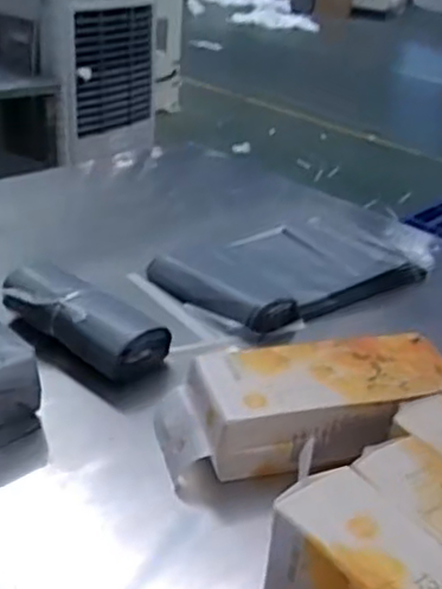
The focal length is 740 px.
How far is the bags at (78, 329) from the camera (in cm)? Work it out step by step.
Opposite edges: (9, 273), (161, 366)
Physical span ≈ 24.2 cm
Span in the image = sqrt((161 - 9)^2 + (366 - 273)^2) = 178 px
Depth = focal length * physical span / span in the image = 740 * 24.2 / 178 = 100.6 cm
